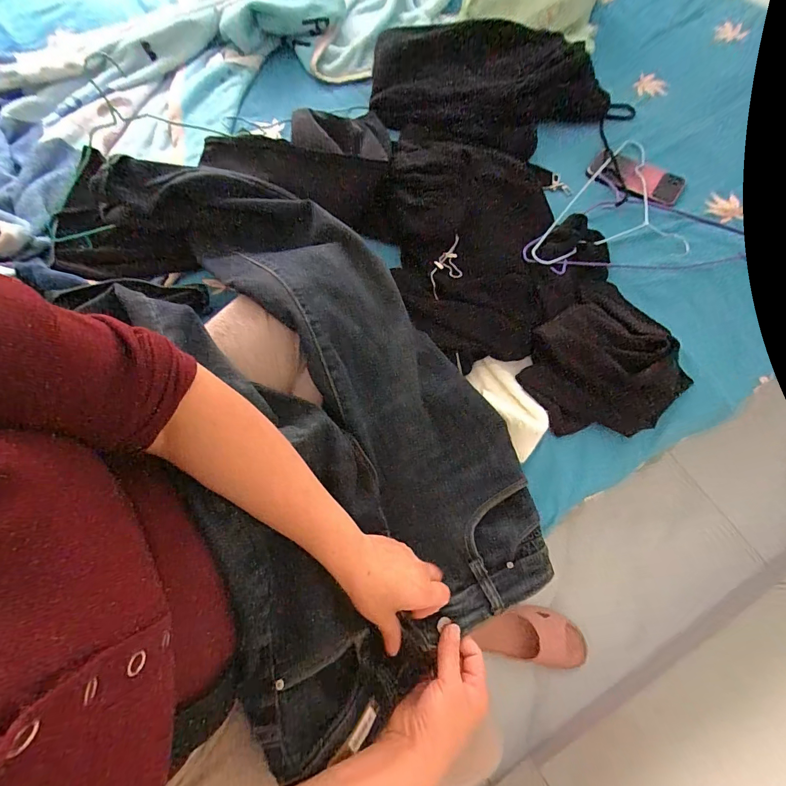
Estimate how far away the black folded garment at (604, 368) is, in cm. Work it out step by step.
Opposite edges: (551, 432), (669, 331)
Actual size: about 21.4 cm
Size in the image = sqrt((669 - 551)^2 + (432 - 331)^2) = 155 px
Focal length: about 370 px
Depth = focal length * actual size / size in the image = 370 * 21.4 / 155 = 51.1 cm
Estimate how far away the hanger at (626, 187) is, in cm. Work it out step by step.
Opposite edges: (640, 144), (544, 265)
Actual size: about 25.8 cm
Size in the image = sqrt((640 - 544)^2 + (265 - 144)^2) = 154 px
Depth = focal length * actual size / size in the image = 370 * 25.8 / 154 = 62.0 cm
